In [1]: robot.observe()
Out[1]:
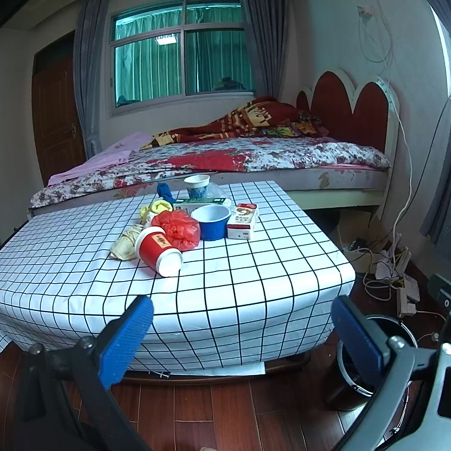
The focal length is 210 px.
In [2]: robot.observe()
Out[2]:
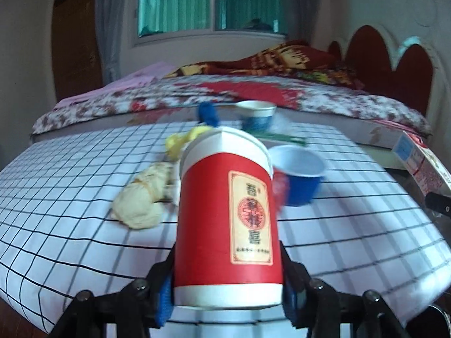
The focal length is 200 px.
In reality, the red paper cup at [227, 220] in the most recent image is 4.1 centimetres wide.
